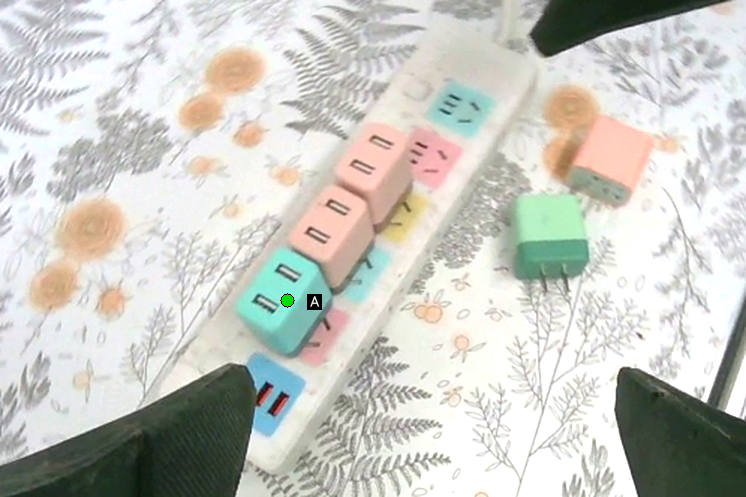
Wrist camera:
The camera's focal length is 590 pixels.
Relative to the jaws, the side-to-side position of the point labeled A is 6.8 cm left.
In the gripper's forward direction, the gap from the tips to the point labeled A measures 9.4 cm.
